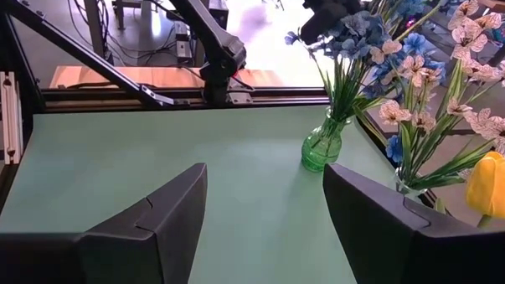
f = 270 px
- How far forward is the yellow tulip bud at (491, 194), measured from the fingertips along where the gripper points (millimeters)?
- 59 mm
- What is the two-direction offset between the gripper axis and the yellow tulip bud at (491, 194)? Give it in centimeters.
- right by 15.4 cm, down by 4.8 cm
